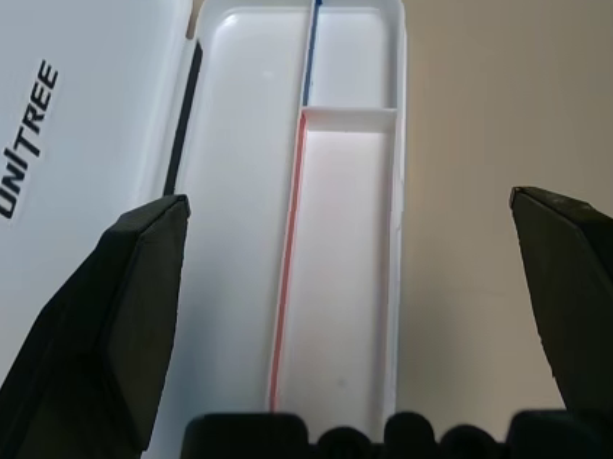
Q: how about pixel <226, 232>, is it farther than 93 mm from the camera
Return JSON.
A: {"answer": true}
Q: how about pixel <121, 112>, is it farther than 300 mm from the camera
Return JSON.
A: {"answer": false}
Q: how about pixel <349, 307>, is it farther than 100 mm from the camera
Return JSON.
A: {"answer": true}
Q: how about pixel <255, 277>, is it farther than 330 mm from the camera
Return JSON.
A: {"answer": false}
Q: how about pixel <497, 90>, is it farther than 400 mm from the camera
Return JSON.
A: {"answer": false}
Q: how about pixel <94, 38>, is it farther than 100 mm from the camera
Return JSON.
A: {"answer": true}
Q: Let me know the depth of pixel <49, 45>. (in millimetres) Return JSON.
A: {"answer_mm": 182}
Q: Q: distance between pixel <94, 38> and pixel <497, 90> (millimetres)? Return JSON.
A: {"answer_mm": 157}
